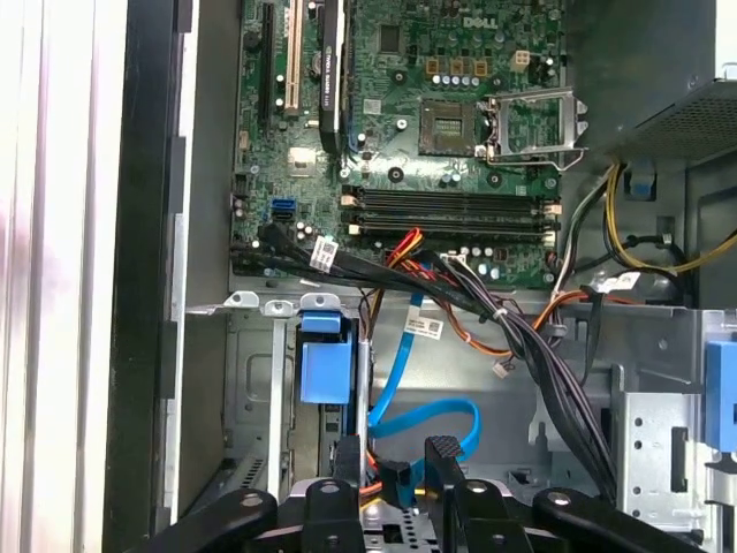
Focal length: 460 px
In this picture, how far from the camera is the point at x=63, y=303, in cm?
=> 35.2 cm
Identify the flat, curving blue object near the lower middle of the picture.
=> It is a blue cable.
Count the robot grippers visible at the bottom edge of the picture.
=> One gripper.
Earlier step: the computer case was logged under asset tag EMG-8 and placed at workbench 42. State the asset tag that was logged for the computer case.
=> The computer case was logged under asset tag EMG-8.
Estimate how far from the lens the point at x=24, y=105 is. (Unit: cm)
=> 35.3 cm
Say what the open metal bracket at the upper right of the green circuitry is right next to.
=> The open metal bracket is right next to the square processor socket.
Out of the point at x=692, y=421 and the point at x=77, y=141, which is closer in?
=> the point at x=692, y=421
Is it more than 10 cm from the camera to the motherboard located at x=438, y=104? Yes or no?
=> yes
